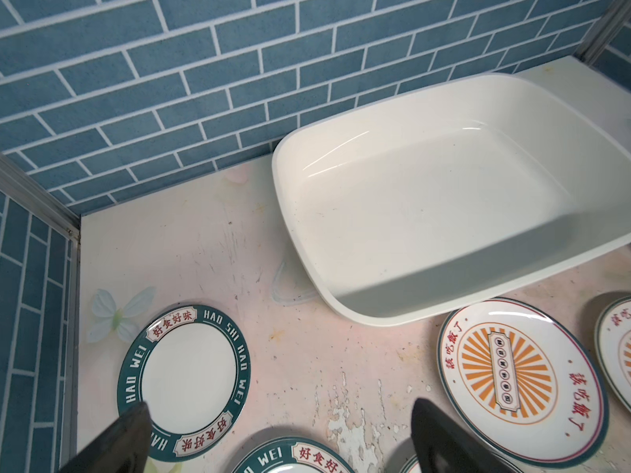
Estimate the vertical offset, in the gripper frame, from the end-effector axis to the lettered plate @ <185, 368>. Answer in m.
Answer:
down 0.204m
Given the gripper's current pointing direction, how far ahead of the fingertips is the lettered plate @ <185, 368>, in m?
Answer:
0.206m
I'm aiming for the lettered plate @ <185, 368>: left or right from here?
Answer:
left
